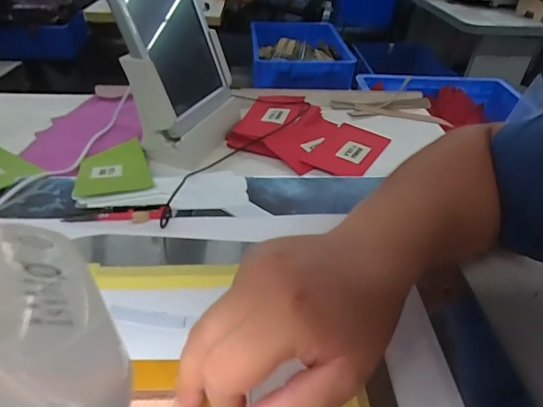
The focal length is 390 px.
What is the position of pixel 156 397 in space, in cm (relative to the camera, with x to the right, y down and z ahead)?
(-7.0, 11.8, 23.4)

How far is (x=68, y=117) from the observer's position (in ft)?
1.957

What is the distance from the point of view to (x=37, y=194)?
16.50 inches

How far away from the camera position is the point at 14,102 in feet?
2.118

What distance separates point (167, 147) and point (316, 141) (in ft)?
0.686

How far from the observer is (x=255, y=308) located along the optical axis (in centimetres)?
18.4

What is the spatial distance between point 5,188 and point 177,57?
0.268 metres

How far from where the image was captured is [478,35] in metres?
1.874

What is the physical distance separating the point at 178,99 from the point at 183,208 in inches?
8.98

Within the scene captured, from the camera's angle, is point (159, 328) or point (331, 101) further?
point (331, 101)

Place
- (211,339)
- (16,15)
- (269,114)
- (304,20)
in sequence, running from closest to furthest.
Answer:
(211,339) < (269,114) < (304,20) < (16,15)

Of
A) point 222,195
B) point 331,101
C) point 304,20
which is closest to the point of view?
point 222,195

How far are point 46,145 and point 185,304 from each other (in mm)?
373

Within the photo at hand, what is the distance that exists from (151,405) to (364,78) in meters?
0.856

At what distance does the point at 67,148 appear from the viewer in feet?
1.716

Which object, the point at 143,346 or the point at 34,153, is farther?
the point at 34,153

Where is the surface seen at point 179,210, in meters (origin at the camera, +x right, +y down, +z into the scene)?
(-0.096, 0.008, 0.405)

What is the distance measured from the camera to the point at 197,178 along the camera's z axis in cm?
44.4

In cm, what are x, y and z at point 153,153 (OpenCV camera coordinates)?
(-15.2, -6.4, 49.9)

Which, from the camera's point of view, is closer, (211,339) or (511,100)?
(211,339)

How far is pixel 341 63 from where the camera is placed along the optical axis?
1384mm

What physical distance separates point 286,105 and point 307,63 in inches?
30.44

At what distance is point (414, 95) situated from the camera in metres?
0.692
